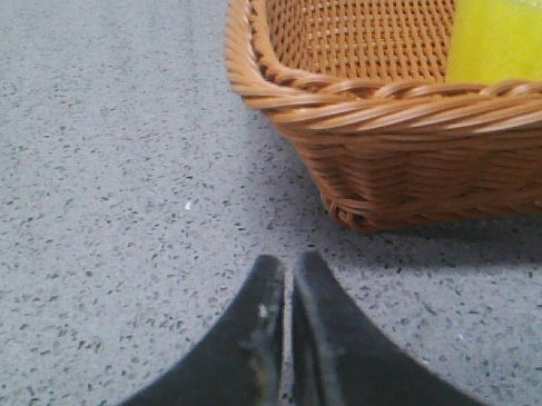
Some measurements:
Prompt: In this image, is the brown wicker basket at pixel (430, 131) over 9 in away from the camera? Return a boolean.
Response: false

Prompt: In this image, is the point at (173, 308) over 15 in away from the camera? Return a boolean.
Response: false

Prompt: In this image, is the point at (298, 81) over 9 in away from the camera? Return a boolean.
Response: false

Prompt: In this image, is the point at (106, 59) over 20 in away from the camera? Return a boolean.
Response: false

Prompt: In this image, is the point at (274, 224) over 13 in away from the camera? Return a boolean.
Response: false

